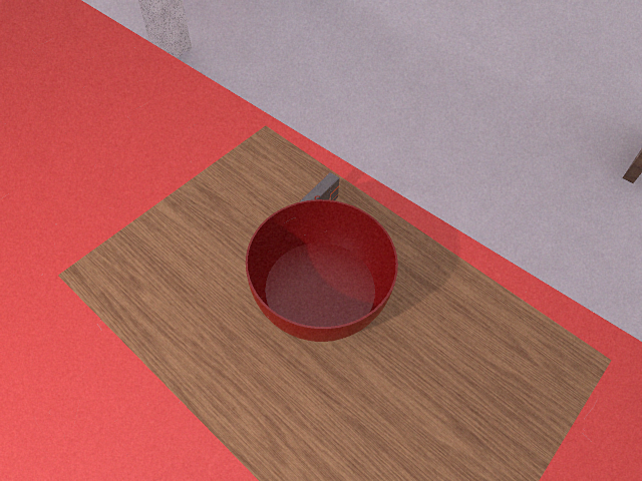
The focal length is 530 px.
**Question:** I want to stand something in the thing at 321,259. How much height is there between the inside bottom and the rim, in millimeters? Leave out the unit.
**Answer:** 61

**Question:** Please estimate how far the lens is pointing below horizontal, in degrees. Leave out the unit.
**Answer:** 56

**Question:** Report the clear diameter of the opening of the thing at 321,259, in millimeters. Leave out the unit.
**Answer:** 152

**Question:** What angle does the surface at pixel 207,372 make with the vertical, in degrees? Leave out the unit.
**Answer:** 90

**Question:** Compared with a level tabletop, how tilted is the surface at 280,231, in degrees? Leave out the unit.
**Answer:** 77

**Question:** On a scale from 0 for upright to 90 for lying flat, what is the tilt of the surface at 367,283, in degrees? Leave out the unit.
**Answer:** 89

